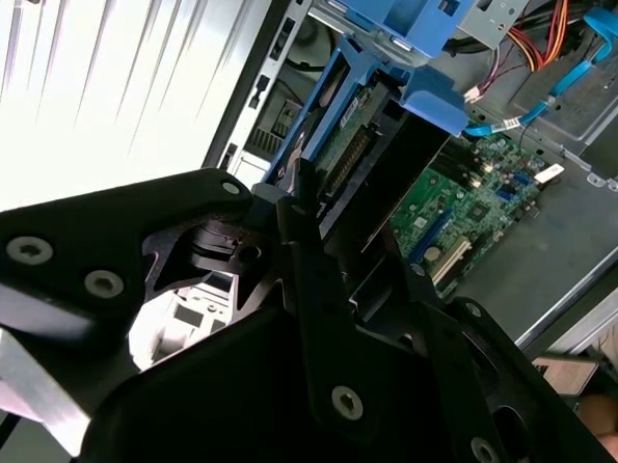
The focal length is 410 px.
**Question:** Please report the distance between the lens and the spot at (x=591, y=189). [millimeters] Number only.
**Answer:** 419

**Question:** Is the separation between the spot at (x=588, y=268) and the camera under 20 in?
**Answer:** yes

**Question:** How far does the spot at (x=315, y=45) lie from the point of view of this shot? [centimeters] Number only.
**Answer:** 40.8

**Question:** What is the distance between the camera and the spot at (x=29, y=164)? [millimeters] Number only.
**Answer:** 481

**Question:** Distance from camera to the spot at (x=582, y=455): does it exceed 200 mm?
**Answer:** no

